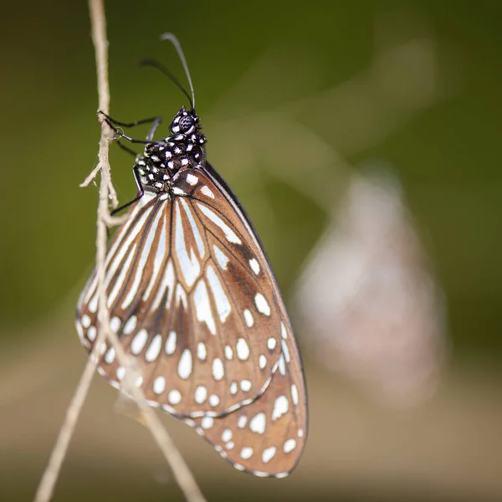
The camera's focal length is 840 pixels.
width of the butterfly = 1.1 inches
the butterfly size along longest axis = 2.4 inches
